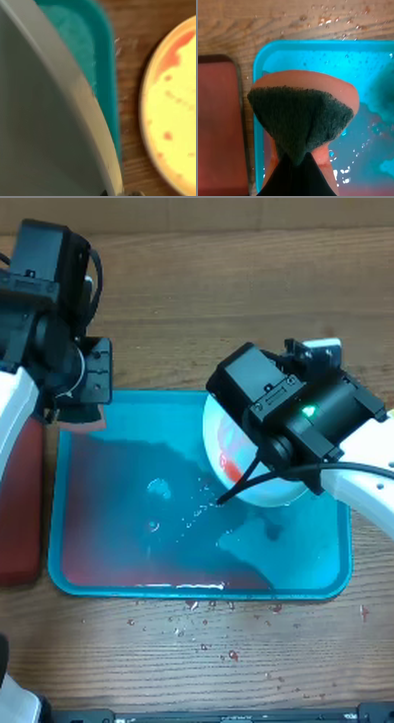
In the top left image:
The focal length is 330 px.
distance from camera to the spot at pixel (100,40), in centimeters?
28.6 cm
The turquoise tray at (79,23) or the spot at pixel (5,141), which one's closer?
the spot at pixel (5,141)
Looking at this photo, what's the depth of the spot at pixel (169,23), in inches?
12.3 in
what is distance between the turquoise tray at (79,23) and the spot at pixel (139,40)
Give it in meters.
0.059 m
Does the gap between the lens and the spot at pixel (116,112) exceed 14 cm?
yes
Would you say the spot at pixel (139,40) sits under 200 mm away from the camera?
no
